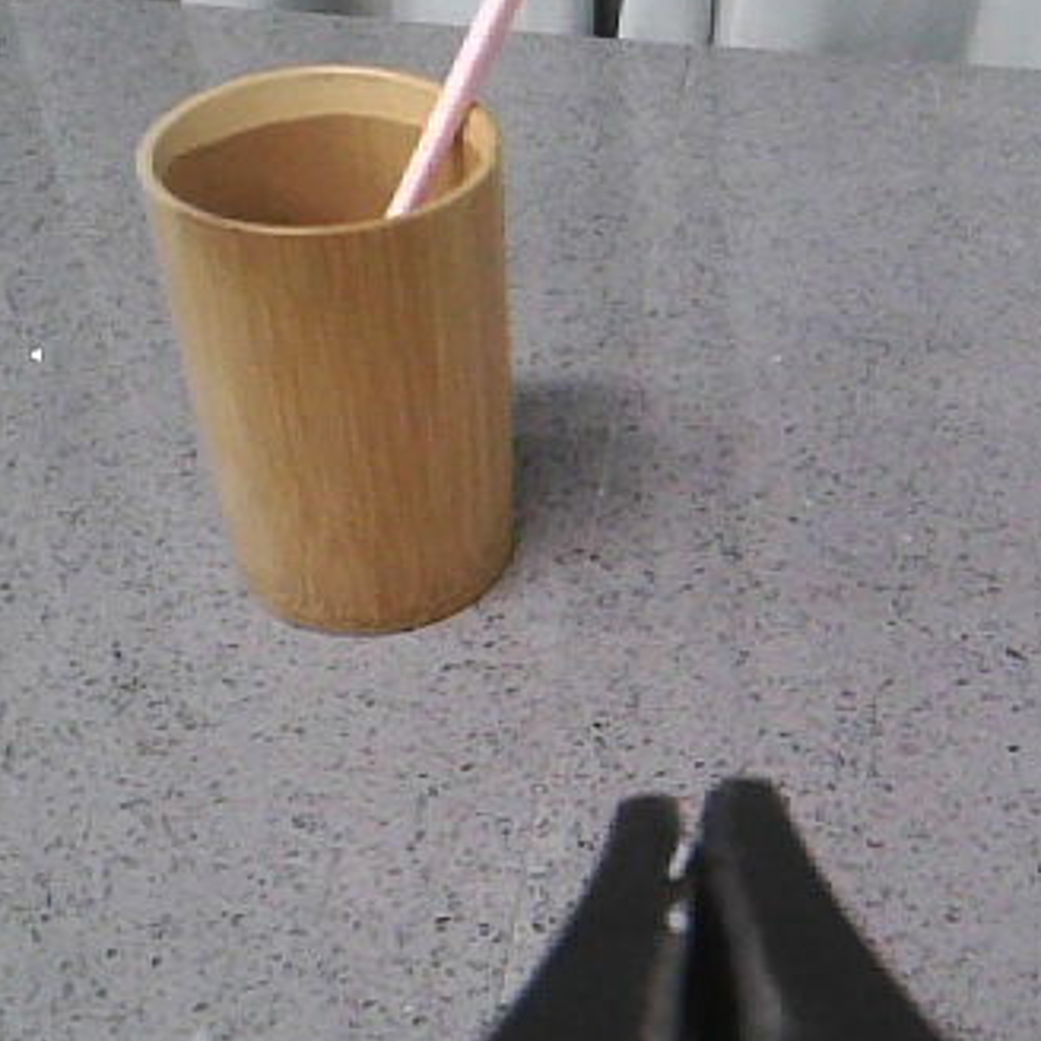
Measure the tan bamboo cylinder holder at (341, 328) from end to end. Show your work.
Actual size ≈ 14.6 cm
Endpoints: (314, 66), (342, 631)
Apparent size = √((342 − 314)² + (631 − 66)²) = 566 px
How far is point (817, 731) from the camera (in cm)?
40.6
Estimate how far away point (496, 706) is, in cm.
40.7
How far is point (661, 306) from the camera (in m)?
0.550
